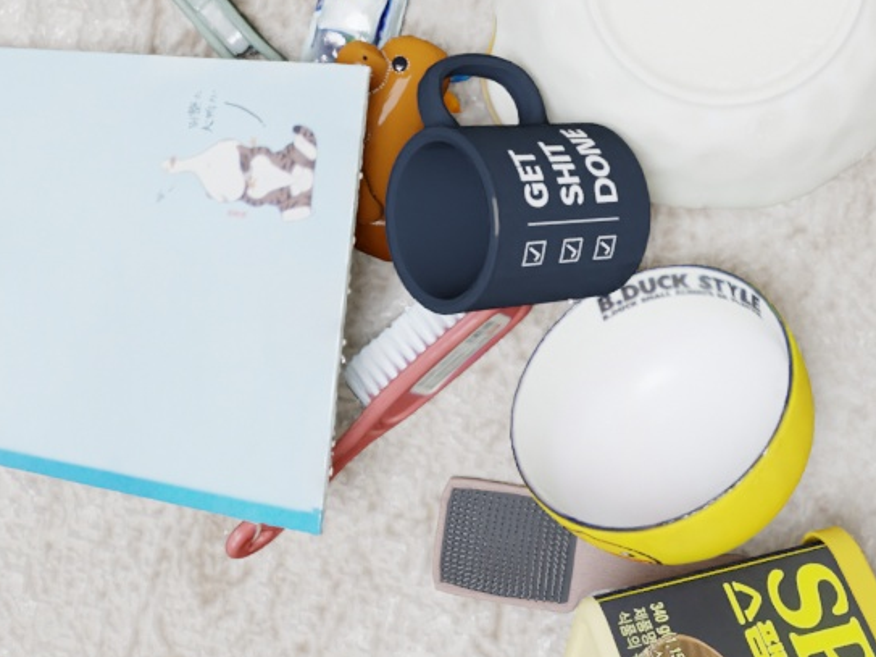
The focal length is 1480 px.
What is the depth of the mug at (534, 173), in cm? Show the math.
Edges: (383, 203), (651, 203)
Real span ≈ 10.5 cm
Apparent span = 651 - 383 = 268 px
Distance from the camera = focal length · real span / apparent span = 1480 · 10.5 / 268 = 58.0 cm
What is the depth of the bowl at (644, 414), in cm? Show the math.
Edges: (509, 416), (814, 414)
Real span ≈ 12.0 cm
Apparent span = √((814 - 509)² + (416 - 414)²) = 305 px
Distance from the camera = focal length · real span / apparent span = 1480 · 12.0 / 305 = 58.2 cm
